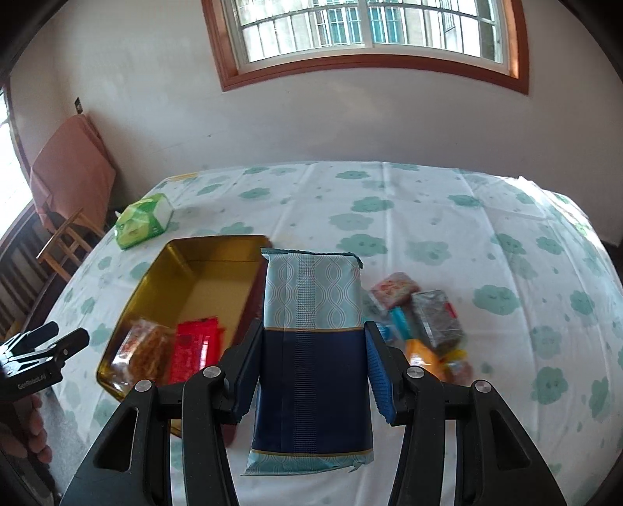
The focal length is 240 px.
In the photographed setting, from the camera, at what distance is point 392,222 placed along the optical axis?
1.115 ft

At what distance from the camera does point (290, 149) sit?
1.159 meters

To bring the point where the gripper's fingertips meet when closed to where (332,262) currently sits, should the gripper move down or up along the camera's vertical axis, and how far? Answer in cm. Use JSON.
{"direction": "up", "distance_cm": 3.7}

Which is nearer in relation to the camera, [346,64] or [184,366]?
[184,366]

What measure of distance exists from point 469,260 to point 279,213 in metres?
0.304

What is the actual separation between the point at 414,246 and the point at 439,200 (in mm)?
136

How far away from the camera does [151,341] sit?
21.4cm

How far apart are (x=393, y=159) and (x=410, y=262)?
0.954 meters

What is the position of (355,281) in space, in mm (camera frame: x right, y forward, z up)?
(23, 125, -9)

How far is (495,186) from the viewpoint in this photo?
384 millimetres

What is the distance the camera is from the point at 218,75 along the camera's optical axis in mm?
908

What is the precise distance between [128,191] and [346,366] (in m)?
2.543

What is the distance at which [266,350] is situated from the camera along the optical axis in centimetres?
10.3

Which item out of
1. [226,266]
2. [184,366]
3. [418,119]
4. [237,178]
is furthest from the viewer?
[418,119]

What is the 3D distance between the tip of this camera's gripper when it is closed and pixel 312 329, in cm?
2.0

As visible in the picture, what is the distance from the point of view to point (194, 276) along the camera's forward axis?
1.059 feet

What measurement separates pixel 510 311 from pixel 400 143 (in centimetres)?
101.0

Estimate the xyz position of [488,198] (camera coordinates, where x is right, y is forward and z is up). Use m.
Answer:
(0.336, 0.356, 0.125)

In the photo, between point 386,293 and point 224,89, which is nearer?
point 386,293

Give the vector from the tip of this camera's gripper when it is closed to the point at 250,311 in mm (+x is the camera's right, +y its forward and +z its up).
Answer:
(-59, 91, -9)

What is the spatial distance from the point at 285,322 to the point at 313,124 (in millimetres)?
1164

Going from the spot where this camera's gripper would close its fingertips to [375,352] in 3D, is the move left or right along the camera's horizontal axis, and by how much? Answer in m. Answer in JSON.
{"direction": "right", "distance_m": 0.025}

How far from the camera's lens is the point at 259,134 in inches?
44.77

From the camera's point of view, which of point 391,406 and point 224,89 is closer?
point 391,406

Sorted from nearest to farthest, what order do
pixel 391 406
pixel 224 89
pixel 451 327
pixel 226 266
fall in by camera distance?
1. pixel 391 406
2. pixel 451 327
3. pixel 226 266
4. pixel 224 89

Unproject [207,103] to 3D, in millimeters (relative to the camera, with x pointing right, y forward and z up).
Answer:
(-596, 1048, 913)

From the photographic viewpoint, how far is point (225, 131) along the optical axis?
116.0 centimetres
